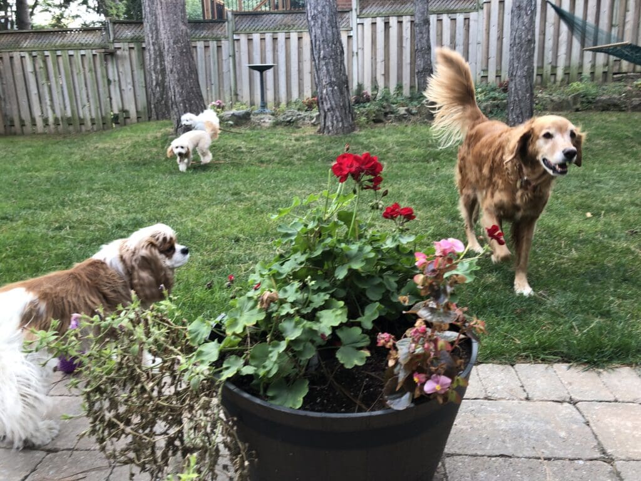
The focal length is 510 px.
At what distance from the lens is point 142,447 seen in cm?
169

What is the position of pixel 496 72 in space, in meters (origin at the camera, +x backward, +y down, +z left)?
(-10.48, -3.46, -3.62)

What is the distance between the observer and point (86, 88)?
11625mm

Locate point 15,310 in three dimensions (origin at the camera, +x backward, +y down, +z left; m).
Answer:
(-2.28, 0.32, 1.37)

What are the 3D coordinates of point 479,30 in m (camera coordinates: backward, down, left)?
(-10.41, -4.30, -3.26)

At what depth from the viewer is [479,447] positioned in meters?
2.25

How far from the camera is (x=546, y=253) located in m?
4.38

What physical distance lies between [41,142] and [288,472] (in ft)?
36.3

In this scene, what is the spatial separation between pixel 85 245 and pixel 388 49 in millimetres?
8215

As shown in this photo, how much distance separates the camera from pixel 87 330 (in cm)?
261

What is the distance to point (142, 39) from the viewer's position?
445 inches

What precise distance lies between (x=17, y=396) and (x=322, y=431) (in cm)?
146

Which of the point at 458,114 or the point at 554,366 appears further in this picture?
the point at 458,114

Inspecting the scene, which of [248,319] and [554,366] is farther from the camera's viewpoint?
[554,366]

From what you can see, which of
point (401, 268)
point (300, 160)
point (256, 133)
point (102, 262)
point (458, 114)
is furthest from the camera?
point (256, 133)

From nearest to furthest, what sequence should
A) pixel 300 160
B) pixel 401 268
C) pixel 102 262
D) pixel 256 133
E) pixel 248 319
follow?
pixel 248 319 < pixel 401 268 < pixel 102 262 < pixel 300 160 < pixel 256 133

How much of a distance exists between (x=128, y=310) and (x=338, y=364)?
86 cm

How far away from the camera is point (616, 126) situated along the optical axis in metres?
8.34

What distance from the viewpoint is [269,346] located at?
1684 mm

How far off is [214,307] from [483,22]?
939cm

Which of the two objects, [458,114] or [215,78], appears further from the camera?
[215,78]

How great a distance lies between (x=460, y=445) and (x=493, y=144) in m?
2.49

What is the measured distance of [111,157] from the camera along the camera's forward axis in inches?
342
